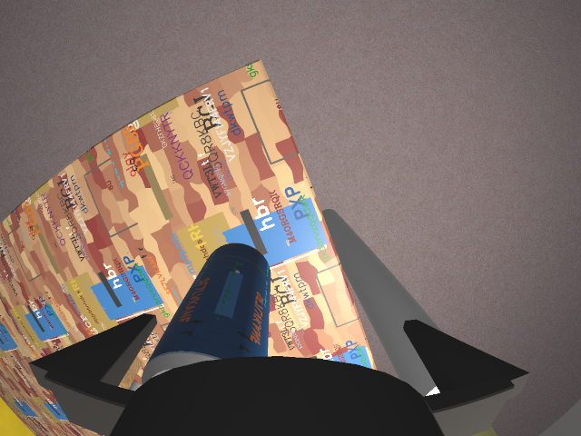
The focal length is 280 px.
The distance between the camera and the can near (219,312) comes out to twelve centimetres.
The distance between the camera and the surface at (504,339) comes out to one hundred forty centimetres.
The distance between the camera and the surface at (507,298) comes out to one hundred thirty-one centimetres.
The distance between the camera and the surface at (320,332) comes out to twenty-four centimetres.
The distance between the camera and the surface at (126,47) comes out to ninety-two centimetres.
The distance between the camera and the surface at (429,222) comes out to one hundred seventeen centimetres.
